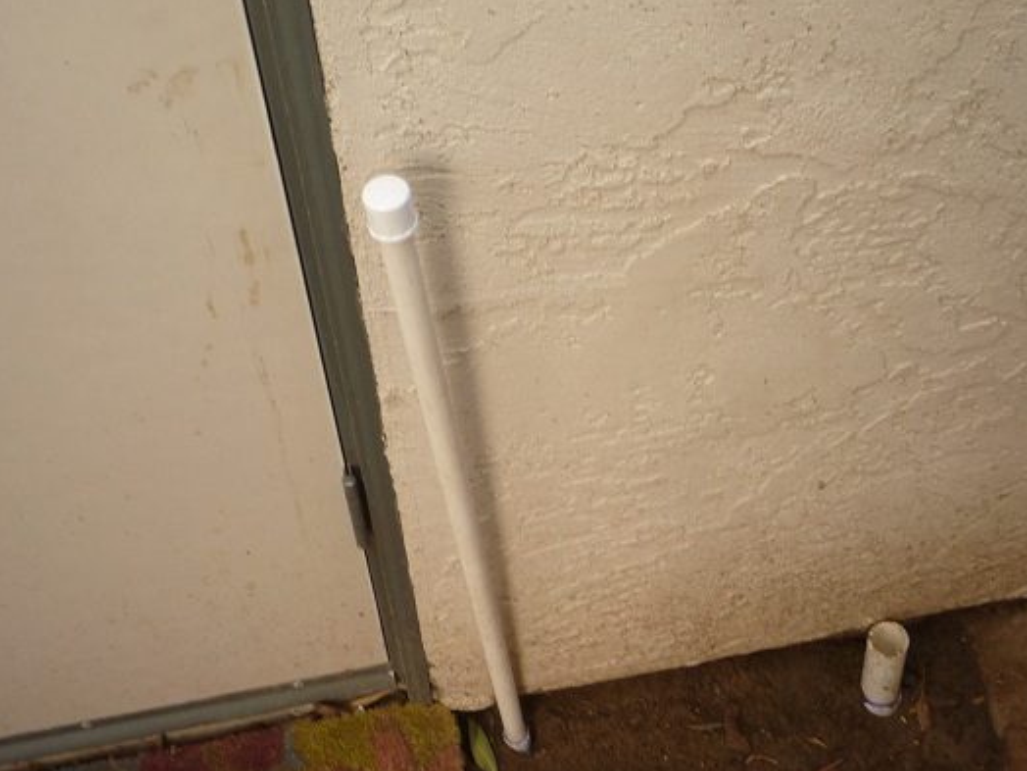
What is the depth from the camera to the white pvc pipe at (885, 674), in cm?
145.9
